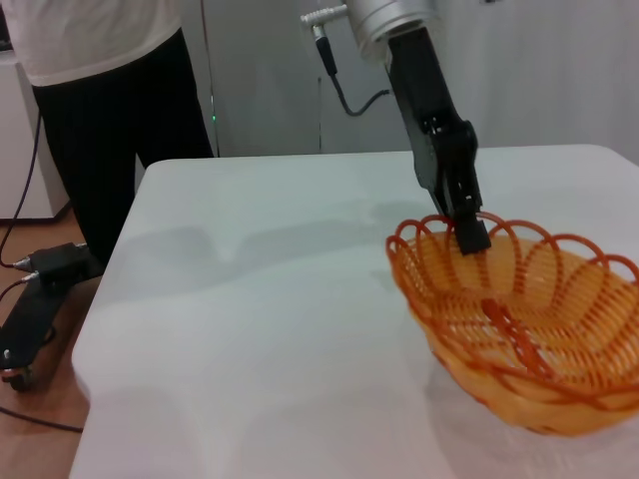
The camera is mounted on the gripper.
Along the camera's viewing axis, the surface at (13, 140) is 186 cm out.
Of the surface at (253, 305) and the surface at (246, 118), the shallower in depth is the surface at (253, 305).
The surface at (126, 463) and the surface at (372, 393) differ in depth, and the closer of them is the surface at (126, 463).
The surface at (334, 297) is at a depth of 50 cm.
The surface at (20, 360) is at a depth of 135 cm.
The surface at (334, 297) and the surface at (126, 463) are 21 cm apart.
